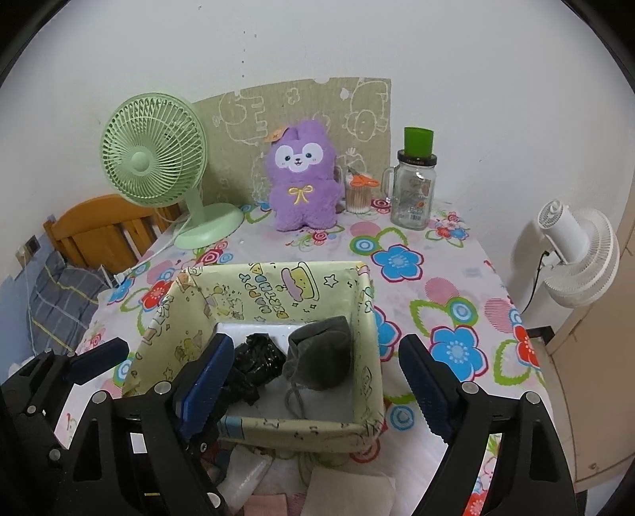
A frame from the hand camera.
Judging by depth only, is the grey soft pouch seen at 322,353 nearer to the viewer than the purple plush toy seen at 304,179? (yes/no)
yes
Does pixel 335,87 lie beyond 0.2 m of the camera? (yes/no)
yes
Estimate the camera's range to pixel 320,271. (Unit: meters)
0.229
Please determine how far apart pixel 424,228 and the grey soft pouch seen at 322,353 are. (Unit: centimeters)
34.5
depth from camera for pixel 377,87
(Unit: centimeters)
37.8
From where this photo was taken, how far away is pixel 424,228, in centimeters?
43.1
